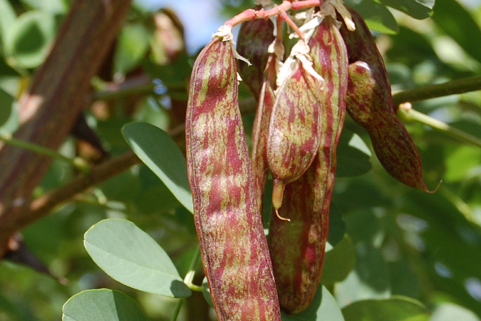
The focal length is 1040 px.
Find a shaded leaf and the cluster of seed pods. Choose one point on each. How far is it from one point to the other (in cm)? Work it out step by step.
Shaded leaf: at (133, 258), depth ≈ 21.1 cm
Cluster of seed pods: at (295, 200), depth ≈ 20.6 cm
Gap across the image ≈ 3.5 cm
Depth gap = 21.1 - 20.6 = 0.5 cm
Straight-line distance = √(gap across the image² + depth gap²) = √(3.5² + 0.5²) = 3.5 cm
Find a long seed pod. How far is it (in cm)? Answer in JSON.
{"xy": [242, 275], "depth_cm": 19.0}
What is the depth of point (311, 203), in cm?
20.5
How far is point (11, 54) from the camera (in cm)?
31.2
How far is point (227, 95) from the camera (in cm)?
19.5
